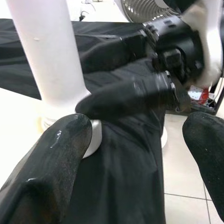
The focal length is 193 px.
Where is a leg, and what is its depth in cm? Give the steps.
Position in the image: (49, 55)
Edges: (29, 63), (78, 50)
Apparent size = √((78 - 29)² + (63 - 50)²) = 51 px
Actual size ≈ 3.7 cm
Depth = focal length · actual size / apparent size = 193 · 3.7 / 51 = 14.0 cm
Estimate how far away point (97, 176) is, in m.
0.169
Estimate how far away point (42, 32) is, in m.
0.125
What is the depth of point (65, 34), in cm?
13.3
